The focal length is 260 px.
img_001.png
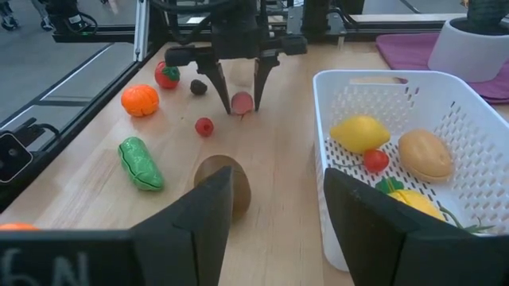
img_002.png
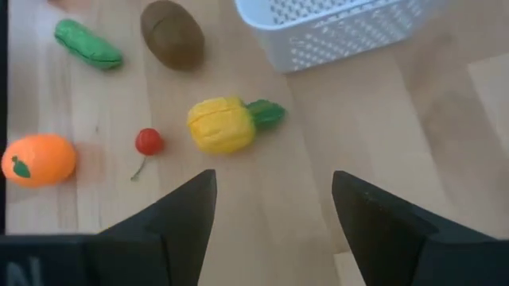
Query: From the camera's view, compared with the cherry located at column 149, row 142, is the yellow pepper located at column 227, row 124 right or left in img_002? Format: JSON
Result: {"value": "right"}
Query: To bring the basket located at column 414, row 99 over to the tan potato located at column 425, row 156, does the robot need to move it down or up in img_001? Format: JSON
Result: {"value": "down"}
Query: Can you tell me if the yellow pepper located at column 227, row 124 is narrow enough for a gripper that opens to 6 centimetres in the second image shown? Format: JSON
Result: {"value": true}
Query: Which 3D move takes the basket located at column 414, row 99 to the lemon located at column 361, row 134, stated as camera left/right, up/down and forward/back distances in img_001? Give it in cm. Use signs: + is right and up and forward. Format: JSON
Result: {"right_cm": -6.5, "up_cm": -4.0, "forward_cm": -0.7}
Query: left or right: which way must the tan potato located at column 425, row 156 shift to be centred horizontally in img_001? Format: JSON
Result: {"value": "left"}
